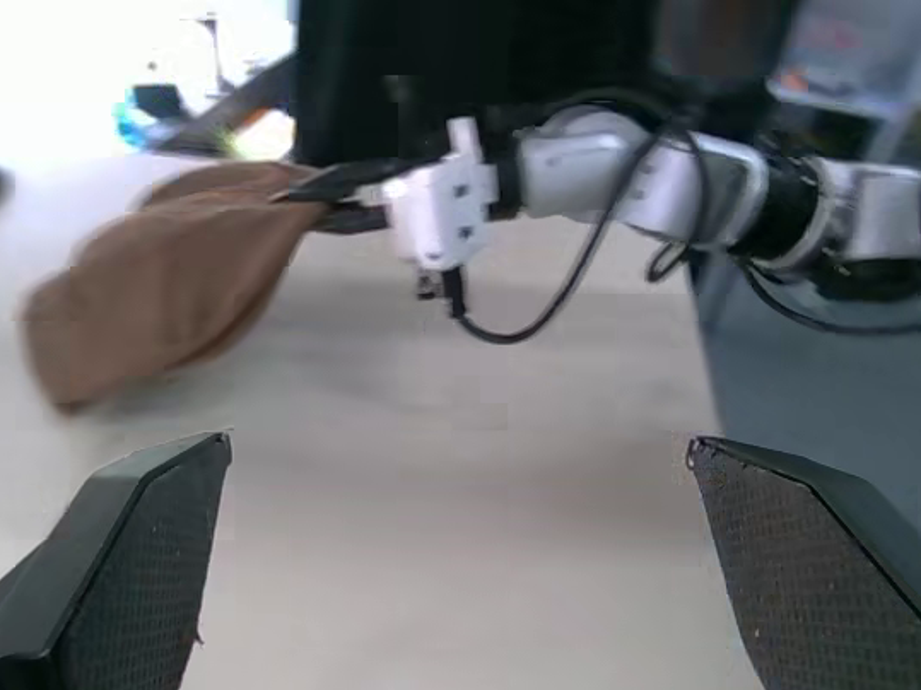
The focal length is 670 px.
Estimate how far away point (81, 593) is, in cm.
6.2
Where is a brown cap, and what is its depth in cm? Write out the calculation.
Position in the image: (161, 292)
Edge pixels: (42, 382), (277, 203)
Size in the image = sqrt((277 - 42)**2 + (382 - 203)**2) = 295 px
Actual size ~ 18.2 cm
Depth = focal length * actual size / size in the image = 670 * 18.2 / 295 = 41.3 cm
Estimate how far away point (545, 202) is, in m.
0.362
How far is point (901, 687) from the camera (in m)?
0.061
